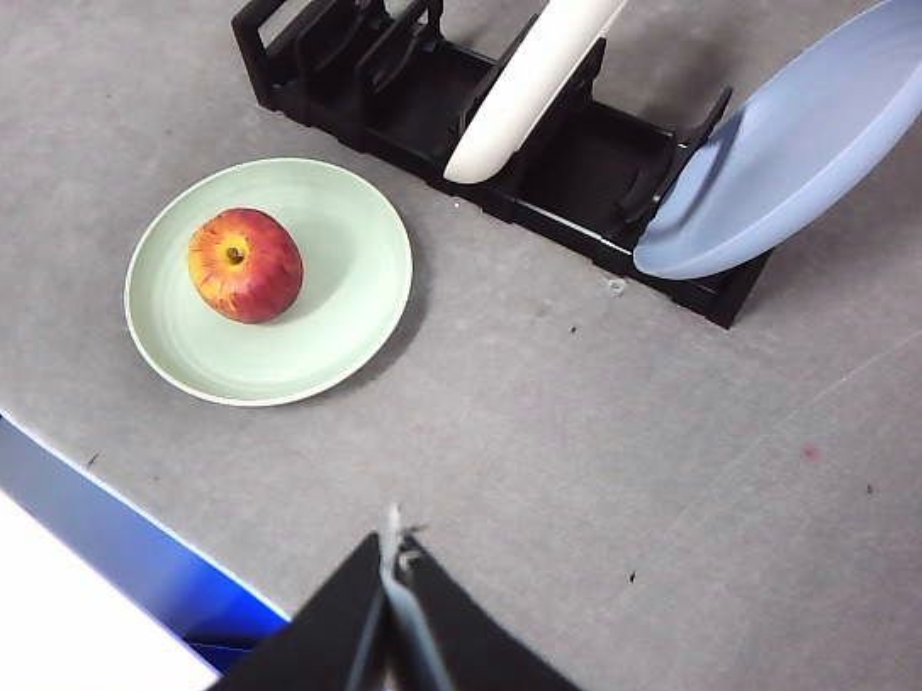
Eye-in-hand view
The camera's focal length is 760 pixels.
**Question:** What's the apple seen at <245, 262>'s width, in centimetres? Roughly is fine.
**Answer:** 7 centimetres

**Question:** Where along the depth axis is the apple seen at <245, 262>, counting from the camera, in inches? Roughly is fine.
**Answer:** 19 inches

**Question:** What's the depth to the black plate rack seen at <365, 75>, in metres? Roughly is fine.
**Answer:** 0.54 metres

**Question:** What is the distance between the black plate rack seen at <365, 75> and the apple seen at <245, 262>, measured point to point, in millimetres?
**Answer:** 168 millimetres

